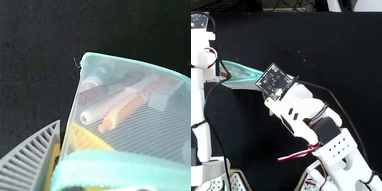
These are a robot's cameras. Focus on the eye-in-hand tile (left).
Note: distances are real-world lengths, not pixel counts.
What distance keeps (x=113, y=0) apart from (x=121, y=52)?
0.178 feet

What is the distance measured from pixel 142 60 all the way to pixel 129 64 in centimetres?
2.4

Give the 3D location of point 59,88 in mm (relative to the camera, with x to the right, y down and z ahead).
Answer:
(-41, -8, 243)

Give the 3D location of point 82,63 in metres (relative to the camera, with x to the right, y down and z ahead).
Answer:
(-0.014, -0.035, 0.235)

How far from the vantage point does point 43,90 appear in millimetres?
242

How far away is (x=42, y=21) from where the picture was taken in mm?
228

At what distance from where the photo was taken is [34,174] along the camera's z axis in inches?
3.45

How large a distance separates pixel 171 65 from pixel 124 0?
8.8 centimetres

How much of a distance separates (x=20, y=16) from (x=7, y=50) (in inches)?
1.51

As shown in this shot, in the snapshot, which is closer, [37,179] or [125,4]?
[37,179]

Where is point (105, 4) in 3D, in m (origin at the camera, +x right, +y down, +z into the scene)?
(0.010, -0.096, 0.230)

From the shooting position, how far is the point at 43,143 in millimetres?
107

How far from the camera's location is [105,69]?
0.753 ft

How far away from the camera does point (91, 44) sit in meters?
0.237

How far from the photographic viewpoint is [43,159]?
97 millimetres

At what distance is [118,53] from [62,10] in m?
0.076

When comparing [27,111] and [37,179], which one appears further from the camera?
[27,111]

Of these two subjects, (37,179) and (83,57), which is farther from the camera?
(83,57)

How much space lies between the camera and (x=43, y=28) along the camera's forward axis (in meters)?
0.229

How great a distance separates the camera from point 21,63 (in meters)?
0.234

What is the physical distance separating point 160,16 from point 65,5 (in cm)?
10.1
